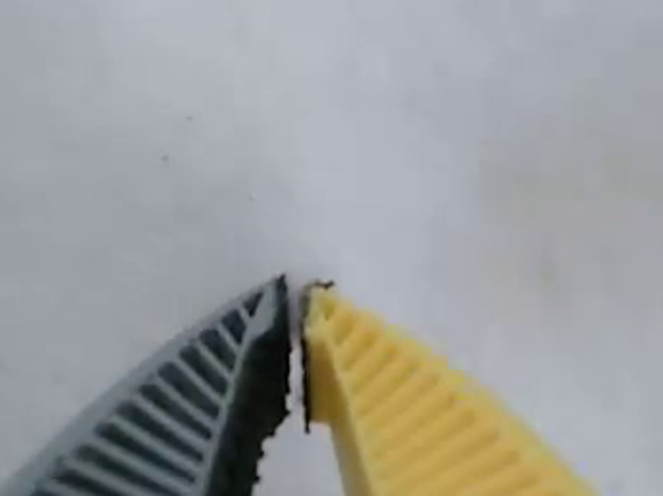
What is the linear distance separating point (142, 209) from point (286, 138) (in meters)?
0.029

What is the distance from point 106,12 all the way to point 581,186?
0.085 m

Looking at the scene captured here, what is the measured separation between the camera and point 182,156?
0.493 feet

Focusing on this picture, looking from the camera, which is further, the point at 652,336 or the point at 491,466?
the point at 652,336

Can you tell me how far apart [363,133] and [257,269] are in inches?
1.19

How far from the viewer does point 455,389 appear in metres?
0.107

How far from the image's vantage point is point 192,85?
14.7 centimetres

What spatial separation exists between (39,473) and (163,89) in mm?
75

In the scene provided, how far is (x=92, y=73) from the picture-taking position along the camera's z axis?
15.1 cm

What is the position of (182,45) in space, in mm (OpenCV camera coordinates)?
(-25, -35, 146)

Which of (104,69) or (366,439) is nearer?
(366,439)

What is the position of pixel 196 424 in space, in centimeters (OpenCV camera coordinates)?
(-1.5, 2.0, 10.3)

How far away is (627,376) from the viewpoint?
5.58 inches

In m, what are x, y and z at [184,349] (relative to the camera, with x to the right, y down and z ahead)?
(-0.019, 0.013, 0.114)

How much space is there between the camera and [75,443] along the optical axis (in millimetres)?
97

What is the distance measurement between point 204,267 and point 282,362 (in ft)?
0.117

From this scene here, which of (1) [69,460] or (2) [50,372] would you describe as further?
(2) [50,372]

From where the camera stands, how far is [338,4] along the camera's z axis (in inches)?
5.47

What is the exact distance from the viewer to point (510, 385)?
0.146m

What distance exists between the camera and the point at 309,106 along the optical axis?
144 mm
